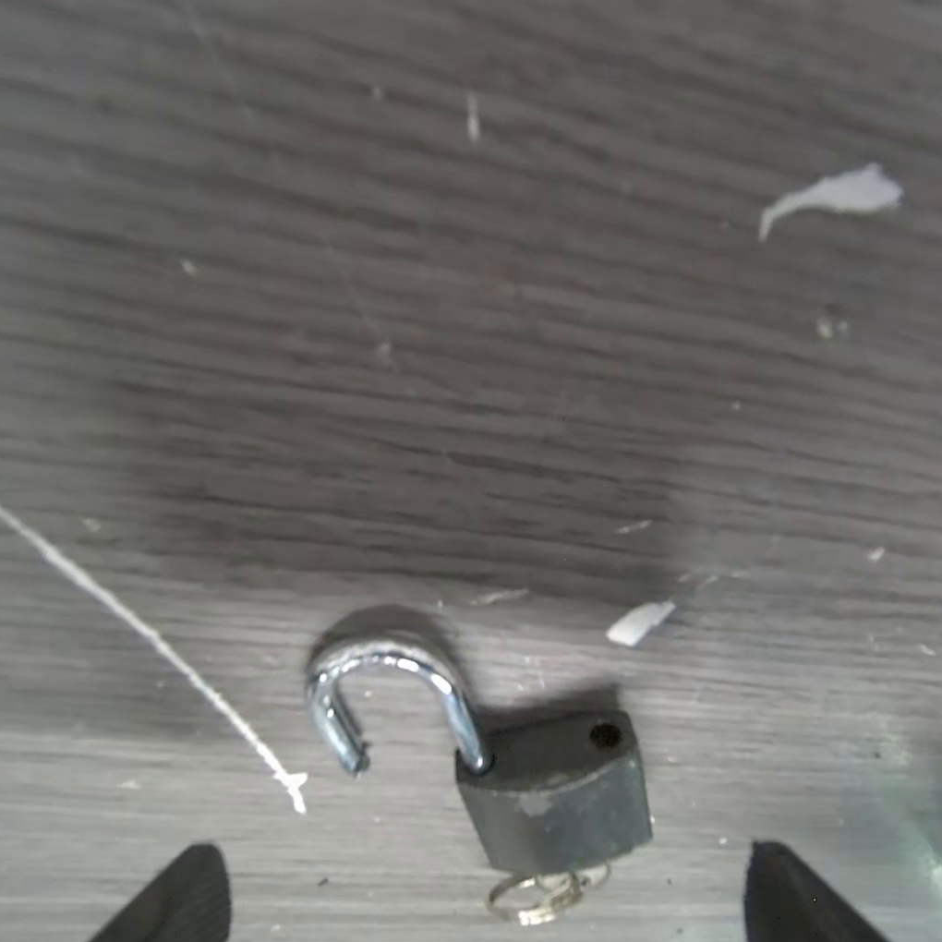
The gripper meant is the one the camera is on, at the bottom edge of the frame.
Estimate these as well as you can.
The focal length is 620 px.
Q1. Check the distance from my fingertips to the small brass padlock seen at (550, 782).
A1. Close to 0.8 in.

Q2. Check the distance from my fingertips to the shackle.
A2. Close to 1.4 in.

